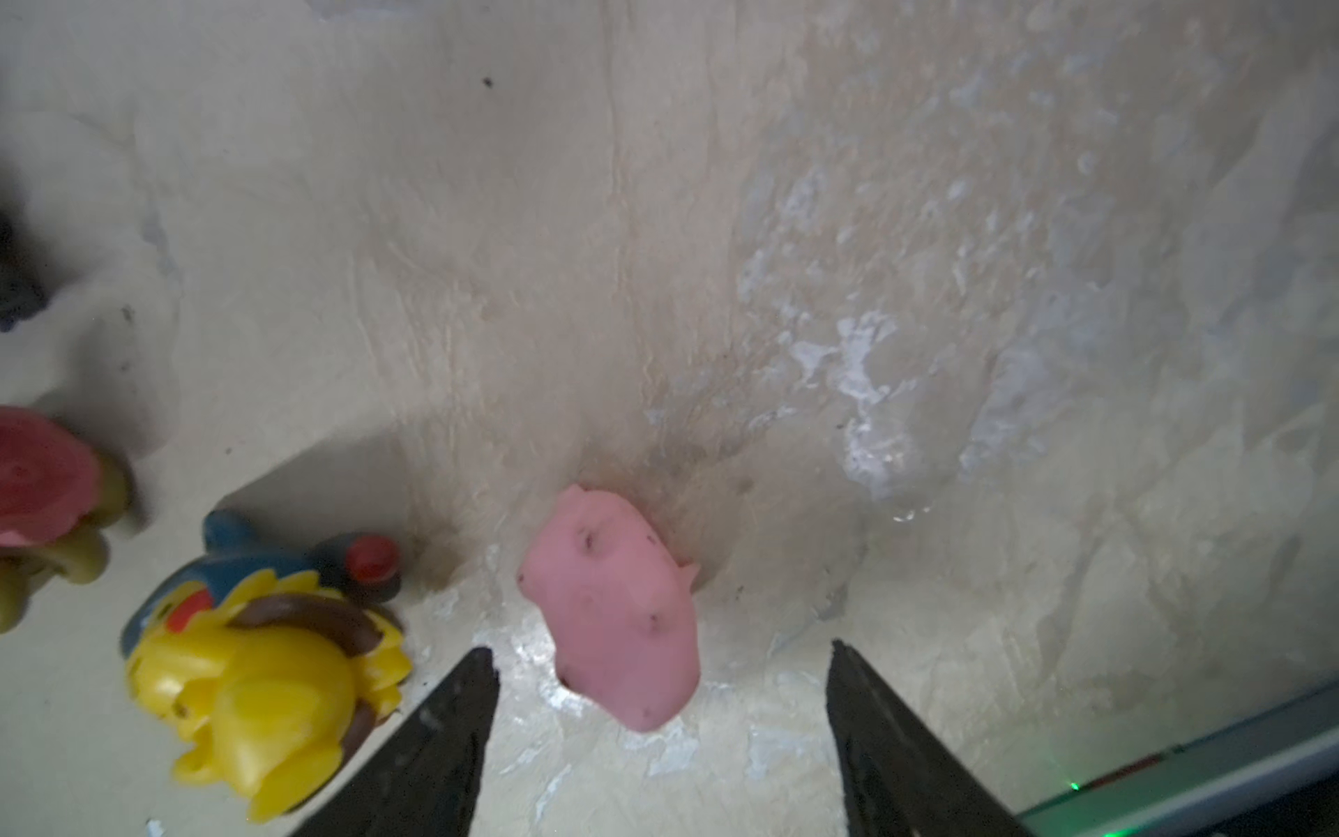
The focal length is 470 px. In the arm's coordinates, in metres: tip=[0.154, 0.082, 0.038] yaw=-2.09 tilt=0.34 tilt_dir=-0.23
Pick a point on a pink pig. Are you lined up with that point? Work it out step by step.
Pink pig: at (602, 577)
Going straight down, the gripper lands at: (657, 681)
Offset right in the picture ≈ -0.011 m
Offset up in the picture ≈ 0.019 m
Picture right, in the arm's axes = (cos(yaw), sin(yaw)) = (cos(-2.09), sin(-2.09)) = (-0.496, -0.868)
Picture up, in the arm's axes = (-sin(yaw), cos(yaw)) = (0.868, -0.496)
Move = offset right · picture right + offset up · picture up = -0.011 · (-0.496, -0.868) + 0.019 · (0.868, -0.496) = (0.022, 0.000) m
New position = tip + move = (0.154, 0.082) + (0.022, 0.000) = (0.176, 0.082) m
Length of the move = √(0.022² + 0.000²) = 0.022 m
Lined up (within 0.02 m)? 0.022 ≥ 0.02, so no
